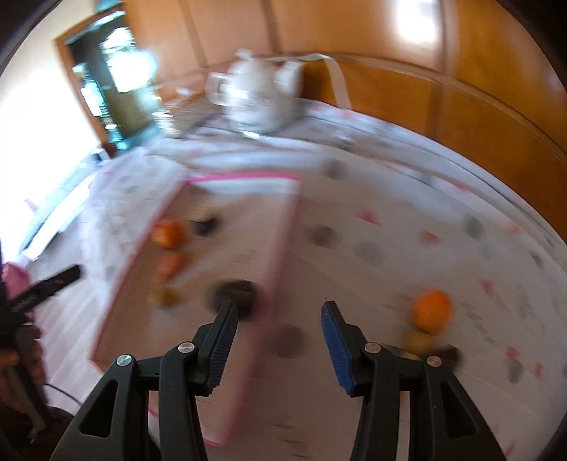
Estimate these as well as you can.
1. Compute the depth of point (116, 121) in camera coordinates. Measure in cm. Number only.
270.0
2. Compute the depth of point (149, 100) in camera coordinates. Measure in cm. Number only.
292.9
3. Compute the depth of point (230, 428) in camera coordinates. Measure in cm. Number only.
13.8
